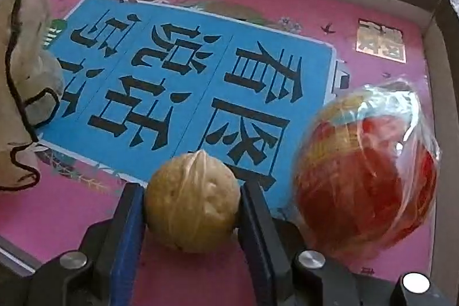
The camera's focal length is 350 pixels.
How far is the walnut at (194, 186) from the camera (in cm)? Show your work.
Real size ≈ 3.5 cm
Edges: (179, 250), (203, 150)
Size in pixels = sqrt((203 - 179)^2 + (250 - 150)^2) = 103 px
Depth = focal length * real size / size in pixels = 350 * 3.5 / 103 = 11.9 cm
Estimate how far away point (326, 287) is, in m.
0.067
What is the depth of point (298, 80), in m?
0.174
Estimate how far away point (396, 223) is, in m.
0.078
